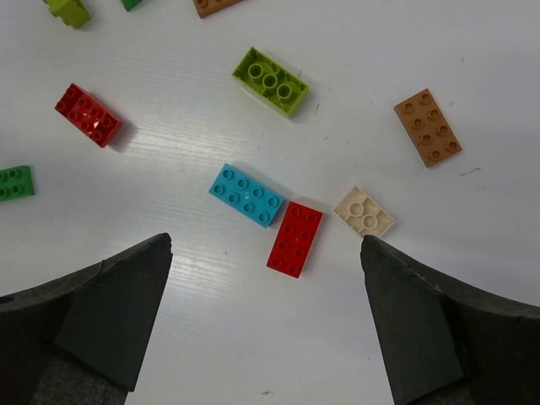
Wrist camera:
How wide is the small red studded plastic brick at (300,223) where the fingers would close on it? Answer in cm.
3 centimeters
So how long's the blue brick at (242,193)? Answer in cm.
6 centimeters
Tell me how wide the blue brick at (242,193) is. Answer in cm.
3 centimeters
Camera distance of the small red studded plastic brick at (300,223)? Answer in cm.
30 centimeters
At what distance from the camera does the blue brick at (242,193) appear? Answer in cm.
30 centimeters
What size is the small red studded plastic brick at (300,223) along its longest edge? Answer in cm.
6 centimeters
